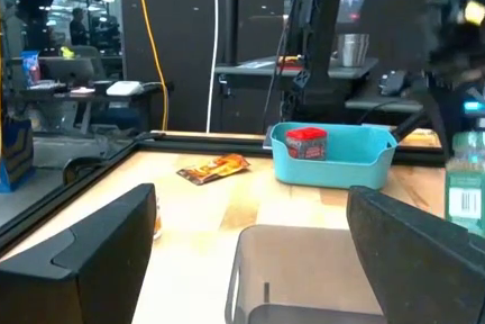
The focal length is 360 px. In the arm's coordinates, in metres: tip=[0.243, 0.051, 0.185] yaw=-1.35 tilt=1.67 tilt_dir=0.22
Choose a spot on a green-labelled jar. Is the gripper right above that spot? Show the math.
Green-labelled jar: pixel (481, 179)
Where the gripper would land: below the image
Gap right in the image ≈ 0.216 m
Gap up in the image ≈ 0.186 m
Image right, in the arm's axes = (cos(yaw), sin(yaw)) = (cos(-1.35), sin(-1.35)) = (0.219, -0.976)
Image up, in the arm's axes = (-sin(yaw), cos(yaw)) = (0.976, 0.219)
Move = gap right · image right + gap up · image up = 0.216 · (0.219, -0.976) + 0.186 · (0.976, 0.219) = (0.229, -0.170) m
Target = tip + move = (0.243, 0.051) + (0.229, -0.170) = (0.472, -0.119) m
Length of the move = √(0.229² + (-0.170)²) = 0.285 m
Lined up (within 0.02 m)? 0.285 ≥ 0.02, so no
